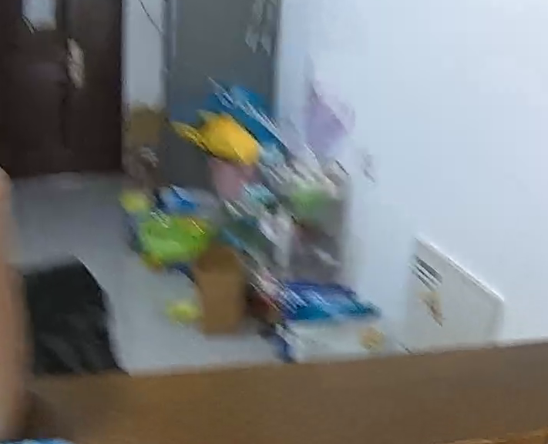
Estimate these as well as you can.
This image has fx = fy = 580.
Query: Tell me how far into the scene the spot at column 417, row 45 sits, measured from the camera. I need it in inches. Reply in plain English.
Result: Looking through the camera, the spot at column 417, row 45 is about 61.4 in away.
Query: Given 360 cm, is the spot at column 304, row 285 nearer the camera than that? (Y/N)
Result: Y.
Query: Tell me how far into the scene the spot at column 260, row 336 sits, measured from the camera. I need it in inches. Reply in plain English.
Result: The z-distance from the camera to the spot at column 260, row 336 is 84.8 in.
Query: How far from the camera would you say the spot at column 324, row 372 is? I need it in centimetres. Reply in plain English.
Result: The spot at column 324, row 372 sits 57.5 cm from the camera.
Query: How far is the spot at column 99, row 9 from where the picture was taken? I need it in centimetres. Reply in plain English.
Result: The spot at column 99, row 9 lies at roughly 415.2 cm from the camera.
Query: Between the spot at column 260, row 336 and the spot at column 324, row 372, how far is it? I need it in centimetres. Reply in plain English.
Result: The direct distance between the spot at column 324, row 372 and the spot at column 260, row 336 works out to 160.6 cm.
